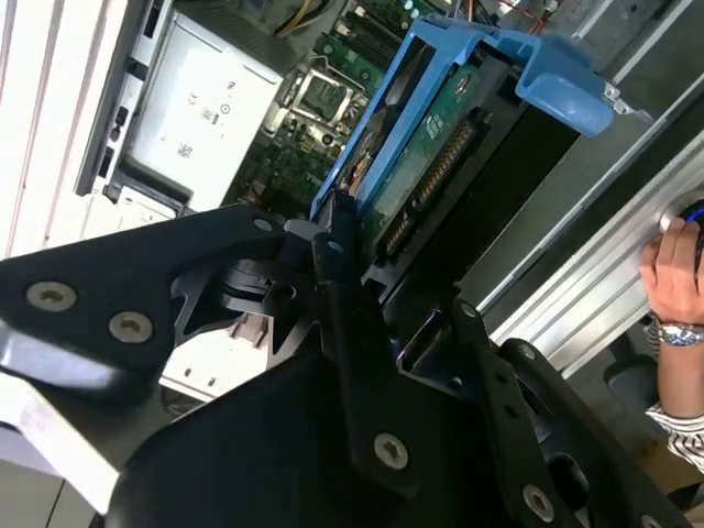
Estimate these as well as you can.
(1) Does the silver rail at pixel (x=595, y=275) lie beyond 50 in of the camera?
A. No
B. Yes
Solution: A.
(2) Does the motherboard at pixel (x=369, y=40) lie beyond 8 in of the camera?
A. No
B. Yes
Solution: B.
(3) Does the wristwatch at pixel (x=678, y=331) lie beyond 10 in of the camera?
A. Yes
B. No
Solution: A.
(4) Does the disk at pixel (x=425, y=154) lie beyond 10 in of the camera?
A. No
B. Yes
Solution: A.
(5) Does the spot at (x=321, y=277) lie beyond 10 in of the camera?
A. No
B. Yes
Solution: A.
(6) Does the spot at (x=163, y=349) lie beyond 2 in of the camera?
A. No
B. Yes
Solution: B.
